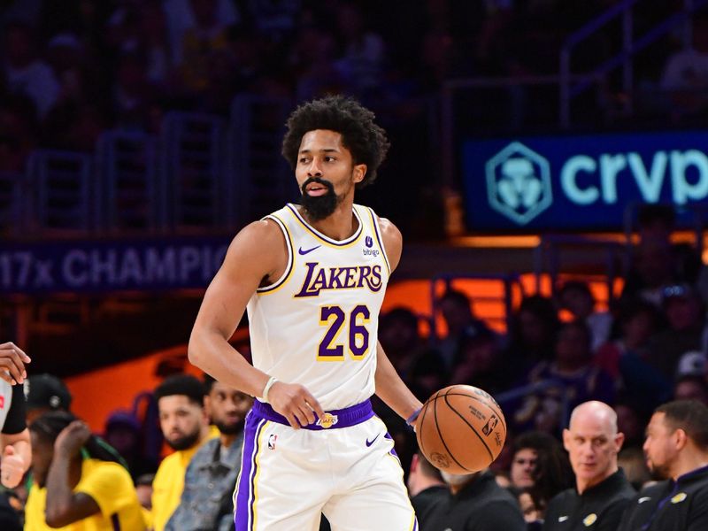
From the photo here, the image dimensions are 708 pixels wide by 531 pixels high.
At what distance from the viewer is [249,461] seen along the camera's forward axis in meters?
10.1

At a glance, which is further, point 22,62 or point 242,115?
point 22,62

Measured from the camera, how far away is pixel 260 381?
950 centimetres

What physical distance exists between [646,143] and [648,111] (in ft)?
4.00

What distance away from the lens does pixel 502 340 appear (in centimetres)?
2229

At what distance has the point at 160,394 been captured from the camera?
15008 mm

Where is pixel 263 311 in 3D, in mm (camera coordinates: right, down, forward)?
(-301, 154, 10099)

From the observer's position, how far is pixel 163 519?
576 inches

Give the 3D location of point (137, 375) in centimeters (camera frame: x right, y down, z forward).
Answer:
(-201, 102, 2817)

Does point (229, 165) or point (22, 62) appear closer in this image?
point (229, 165)

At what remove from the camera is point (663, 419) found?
1306 centimetres

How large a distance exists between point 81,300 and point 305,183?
60.4 ft

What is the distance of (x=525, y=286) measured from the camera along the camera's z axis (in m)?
26.5

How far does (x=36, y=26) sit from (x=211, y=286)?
72.1ft

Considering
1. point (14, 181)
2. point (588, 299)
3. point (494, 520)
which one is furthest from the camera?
point (14, 181)

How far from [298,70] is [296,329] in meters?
17.3

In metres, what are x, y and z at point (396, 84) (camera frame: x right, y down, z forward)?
(0.36, -1.56, 26.24)

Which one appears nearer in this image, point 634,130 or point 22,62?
point 634,130

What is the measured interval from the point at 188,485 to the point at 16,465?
2.72 m

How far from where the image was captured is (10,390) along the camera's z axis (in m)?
11.0

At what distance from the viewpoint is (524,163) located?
23191 millimetres

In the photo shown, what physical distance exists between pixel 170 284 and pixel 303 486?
46.6 ft

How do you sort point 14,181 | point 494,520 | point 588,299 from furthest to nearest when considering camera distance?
point 14,181 > point 588,299 > point 494,520
